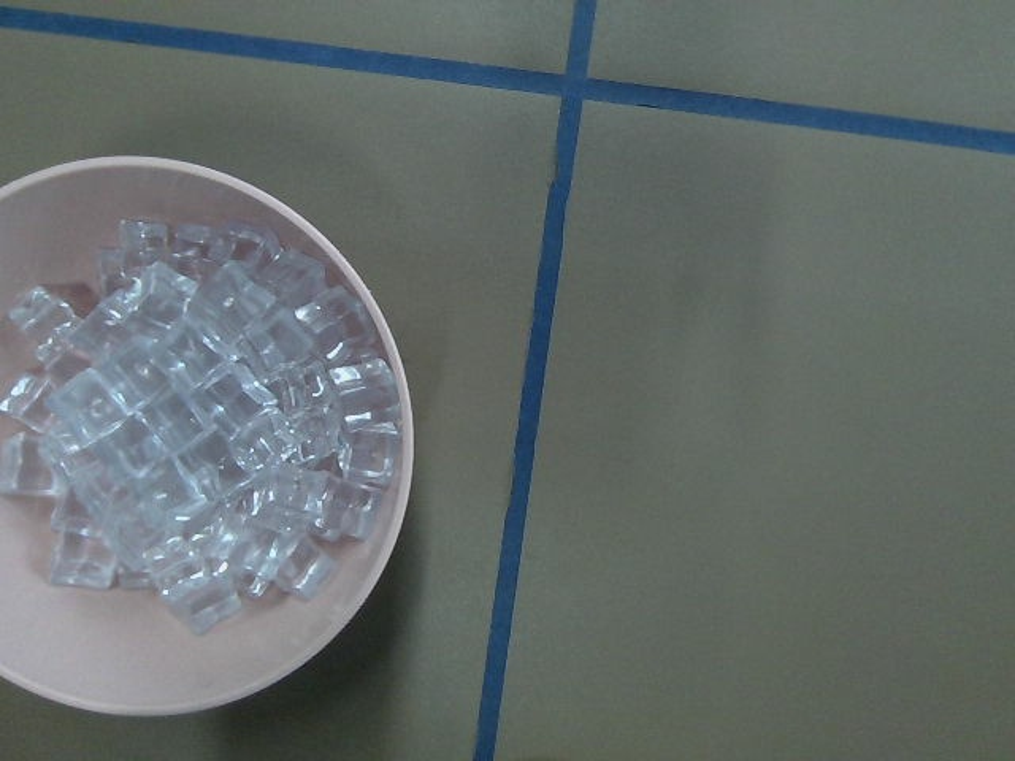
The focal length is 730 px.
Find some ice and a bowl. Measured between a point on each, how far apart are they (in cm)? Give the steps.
Ice: at (26, 474), depth ≈ 31.5 cm
Bowl: at (107, 650), depth ≈ 29.9 cm
Difference across the image ≈ 8.2 cm
Depth difference = 31.5 − 29.9 = 1.6 cm
Distance = √(difference across the image² + depth difference²) = √(8.2² + 1.6²) = 8.4 cm
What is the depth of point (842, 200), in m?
0.351
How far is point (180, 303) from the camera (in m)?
0.301
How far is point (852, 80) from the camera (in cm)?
34.8
